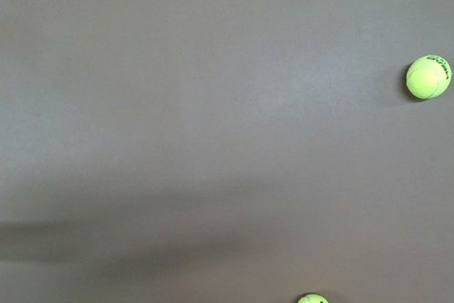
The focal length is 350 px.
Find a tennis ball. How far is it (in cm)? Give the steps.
Pixel: (429, 73)
Opposite edges: (414, 62), (443, 91)
Size in pixels = √((443 - 414)² + (91 - 62)²) = 41 px
Real size ≈ 6.5 cm
Distance from the camera = focal length · real size / size in pixels = 350 · 6.5 / 41 = 55.5 cm
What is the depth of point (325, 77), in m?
0.600
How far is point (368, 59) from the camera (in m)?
0.593
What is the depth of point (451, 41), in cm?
58.6
